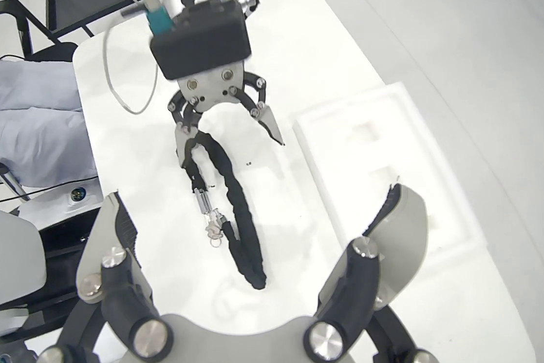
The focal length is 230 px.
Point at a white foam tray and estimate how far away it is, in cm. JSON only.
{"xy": [364, 143], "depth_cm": 39.7}
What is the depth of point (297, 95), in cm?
46.5
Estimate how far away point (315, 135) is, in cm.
40.1
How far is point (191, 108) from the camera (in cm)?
26.0
